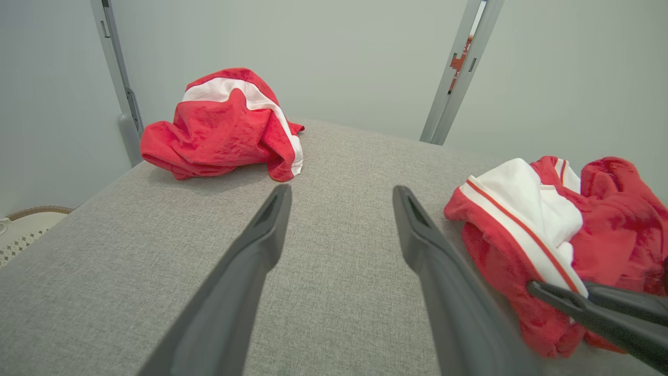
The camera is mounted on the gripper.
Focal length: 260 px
Judging by eye, the surface at (517, 273) is 17.0cm from the camera.
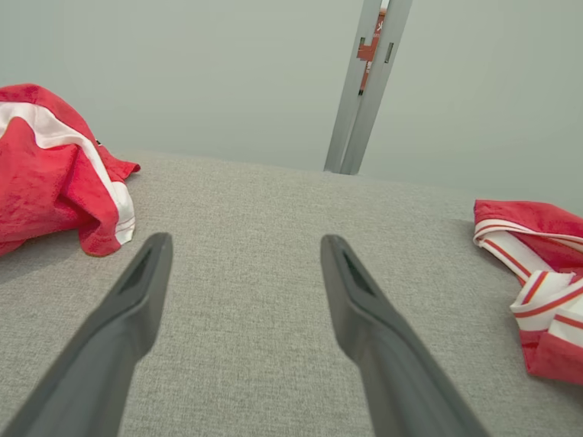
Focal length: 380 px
Judging by eye, the surface at (389, 412) is 6.5cm from the camera.
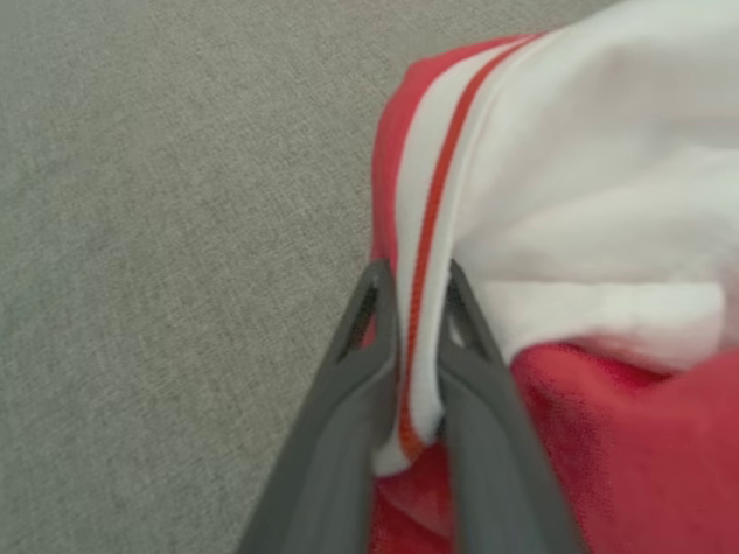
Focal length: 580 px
Judging by eye, the surface at (117, 68) is 24.8cm from the camera.
